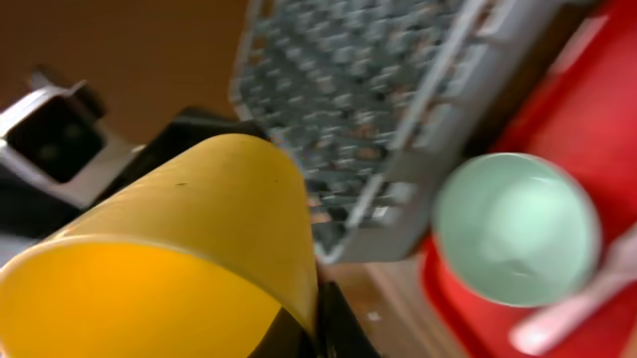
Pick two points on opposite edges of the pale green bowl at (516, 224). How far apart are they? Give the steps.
True span: about 12.0 cm
Edges: (517, 154), (517, 305)
Span in pixels = 305 - 154 = 151 px
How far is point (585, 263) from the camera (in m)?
0.236
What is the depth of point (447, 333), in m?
0.341
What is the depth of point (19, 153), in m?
0.174
